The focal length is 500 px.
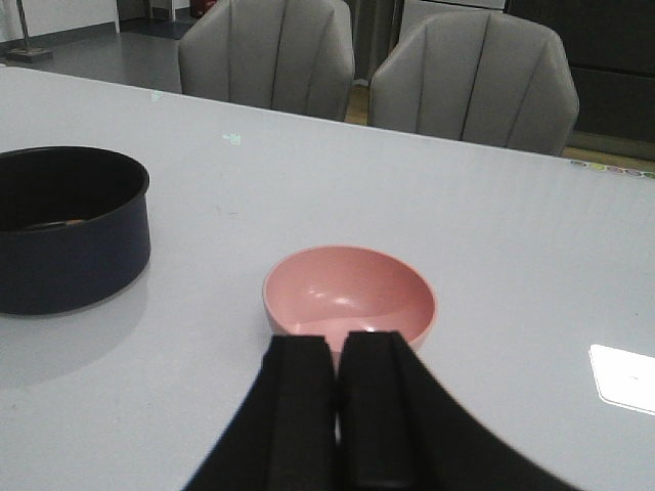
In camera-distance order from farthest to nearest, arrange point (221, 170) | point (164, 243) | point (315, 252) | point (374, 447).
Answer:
point (221, 170) → point (164, 243) → point (315, 252) → point (374, 447)

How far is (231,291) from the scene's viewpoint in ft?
1.53

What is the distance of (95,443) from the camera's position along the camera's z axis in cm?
32.5

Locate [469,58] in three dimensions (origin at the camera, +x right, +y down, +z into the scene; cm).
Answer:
(34.9, -42.1, 122.1)

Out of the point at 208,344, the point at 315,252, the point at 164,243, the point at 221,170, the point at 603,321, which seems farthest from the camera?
the point at 221,170

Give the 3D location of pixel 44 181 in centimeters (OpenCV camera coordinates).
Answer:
(-28.2, -5.2, 51.2)

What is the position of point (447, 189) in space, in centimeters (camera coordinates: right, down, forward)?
(17.2, -6.1, 70.2)

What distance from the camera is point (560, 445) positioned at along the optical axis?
35.3 centimetres

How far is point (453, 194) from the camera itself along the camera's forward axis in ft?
2.27

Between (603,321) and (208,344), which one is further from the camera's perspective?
(603,321)

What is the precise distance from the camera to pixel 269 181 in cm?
67.8

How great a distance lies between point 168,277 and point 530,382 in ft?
1.08

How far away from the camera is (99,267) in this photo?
420 mm

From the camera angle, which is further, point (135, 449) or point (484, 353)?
point (484, 353)

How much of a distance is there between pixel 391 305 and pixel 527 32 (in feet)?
3.25

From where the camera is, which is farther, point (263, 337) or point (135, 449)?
point (263, 337)

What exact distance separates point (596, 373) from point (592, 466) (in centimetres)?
9.8

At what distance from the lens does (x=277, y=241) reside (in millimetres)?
548

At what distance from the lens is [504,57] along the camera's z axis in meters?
1.19

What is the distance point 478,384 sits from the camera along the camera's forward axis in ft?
1.29

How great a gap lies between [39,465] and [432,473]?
32.0 cm

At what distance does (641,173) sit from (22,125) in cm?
96.9

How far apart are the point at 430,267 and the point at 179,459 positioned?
12.30 inches
